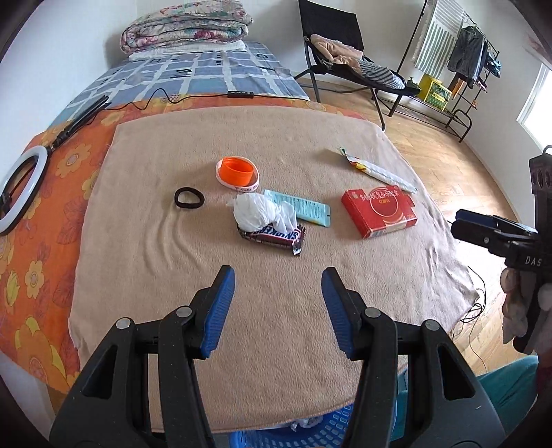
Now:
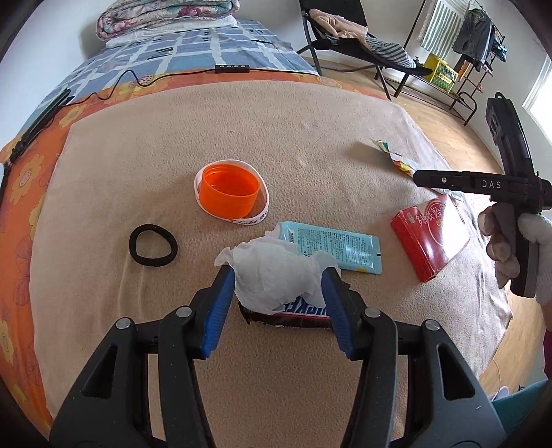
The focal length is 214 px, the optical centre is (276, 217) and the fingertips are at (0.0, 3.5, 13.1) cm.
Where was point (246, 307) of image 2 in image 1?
[241, 227]
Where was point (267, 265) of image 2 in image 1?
[254, 203]
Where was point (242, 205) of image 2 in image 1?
[243, 177]
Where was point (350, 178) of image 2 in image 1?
[314, 172]
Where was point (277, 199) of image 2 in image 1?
[264, 180]
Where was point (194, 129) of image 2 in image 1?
[214, 137]
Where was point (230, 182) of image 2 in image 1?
[237, 166]
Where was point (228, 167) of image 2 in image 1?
[236, 159]
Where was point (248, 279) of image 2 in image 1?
[243, 208]
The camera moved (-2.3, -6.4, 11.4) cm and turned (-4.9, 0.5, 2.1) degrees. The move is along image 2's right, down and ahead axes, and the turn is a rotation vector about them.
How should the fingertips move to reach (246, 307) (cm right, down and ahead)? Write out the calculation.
Match in image 1: (241, 227)
Lens distortion: too large to triangulate
Estimated depth ~ 11.6 cm
Right of the camera ~ -1.8 cm
Down from the camera ~ 5.2 cm
From the fingertips = (right, down, depth) - fingertips = (-1.8, 5.2, 11.6) - (0.0, 3.5, 13.1) = (-1.8, 1.7, -1.5) cm
Between the fingers? maybe
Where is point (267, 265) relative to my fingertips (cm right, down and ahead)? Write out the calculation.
Match in image 1: (254, 203)
Lens distortion: small
With the camera's turn undone = (254, 203) rotated by (4.9, -0.5, -2.1) degrees = (251, 185)
Disparity in y = 185 - 265 = -80 px
Pixels from centre = 185 - 217 = -32 px
Depth = (focal length * move down - pixels from centre * move ahead) / disparity = (214 * (-6.4) - (-32) * 11.4) / (-80) = (-1369.6 - (-364.8)) / (-80) = -1004.8 / (-80) = 12.6 cm
Right of the camera = (x - centre x) * depth / focal length = (267 - 276) * 12.6 / 214 = -0.5 cm
Down from the camera = (y - centre y) * depth / focal length = (265 - 217) * 12.6 / 214 = 2.8 cm
From the fingertips = (right, down, depth) - fingertips = (-0.5, 2.8, 12.6) - (0.0, 3.5, 13.1) = (-0.5, -0.7, -0.5) cm
Between the fingers? yes
